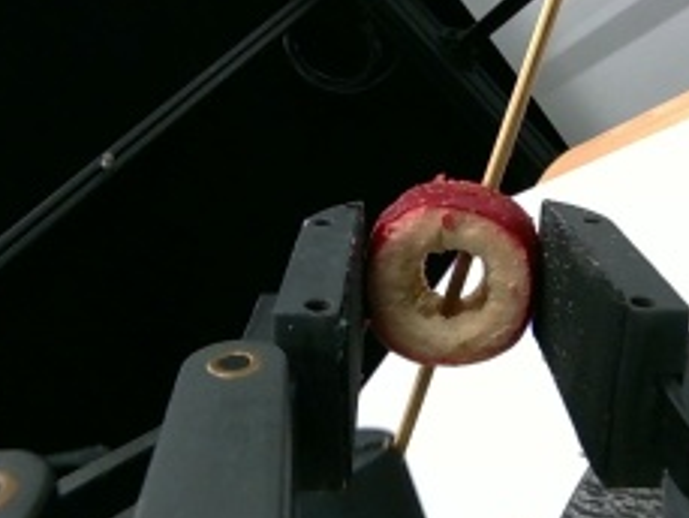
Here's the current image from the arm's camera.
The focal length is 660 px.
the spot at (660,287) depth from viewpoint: 2.9 inches
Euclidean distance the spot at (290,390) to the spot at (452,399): 13.3 inches
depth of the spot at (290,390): 2.7 inches
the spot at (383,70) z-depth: 60.3 inches
